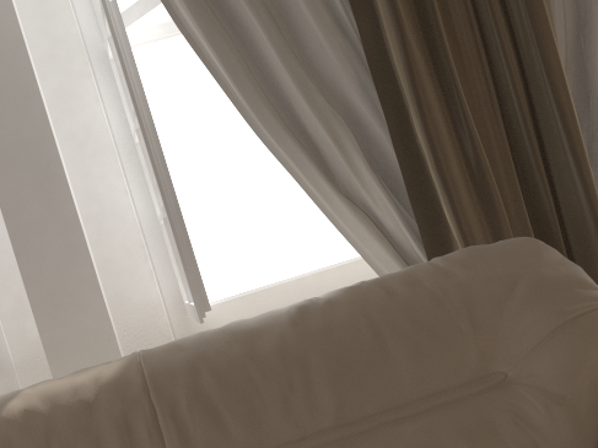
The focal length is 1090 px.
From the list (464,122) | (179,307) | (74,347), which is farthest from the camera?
(179,307)

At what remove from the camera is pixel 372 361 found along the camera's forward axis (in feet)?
6.61

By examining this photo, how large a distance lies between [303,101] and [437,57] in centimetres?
35

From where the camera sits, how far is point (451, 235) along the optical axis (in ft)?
9.04

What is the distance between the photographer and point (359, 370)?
2.00 m

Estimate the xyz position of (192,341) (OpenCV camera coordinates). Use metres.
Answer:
(-0.21, 0.23, 2.13)

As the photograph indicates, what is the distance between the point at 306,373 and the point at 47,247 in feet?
4.15

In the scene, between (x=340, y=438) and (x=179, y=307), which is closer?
(x=340, y=438)

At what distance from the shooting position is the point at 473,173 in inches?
108

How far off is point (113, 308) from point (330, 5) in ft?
3.97

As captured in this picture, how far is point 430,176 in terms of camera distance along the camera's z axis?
2.76m

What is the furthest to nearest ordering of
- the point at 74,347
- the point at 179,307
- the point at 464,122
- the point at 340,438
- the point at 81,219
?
1. the point at 179,307
2. the point at 81,219
3. the point at 74,347
4. the point at 464,122
5. the point at 340,438

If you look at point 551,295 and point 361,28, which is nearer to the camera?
point 551,295

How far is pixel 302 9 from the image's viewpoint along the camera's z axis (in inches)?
110

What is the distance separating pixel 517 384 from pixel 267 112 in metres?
1.07

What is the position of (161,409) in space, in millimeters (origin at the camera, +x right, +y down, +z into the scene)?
(-251, 338, 1969)

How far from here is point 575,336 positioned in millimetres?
2007

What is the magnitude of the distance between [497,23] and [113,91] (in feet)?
4.39

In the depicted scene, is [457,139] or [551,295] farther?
[457,139]

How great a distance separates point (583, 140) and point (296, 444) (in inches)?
49.5

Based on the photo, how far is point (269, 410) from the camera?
1.97 m

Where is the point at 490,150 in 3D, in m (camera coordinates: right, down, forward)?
(0.49, -0.19, 2.80)

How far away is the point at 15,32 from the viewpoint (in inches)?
120
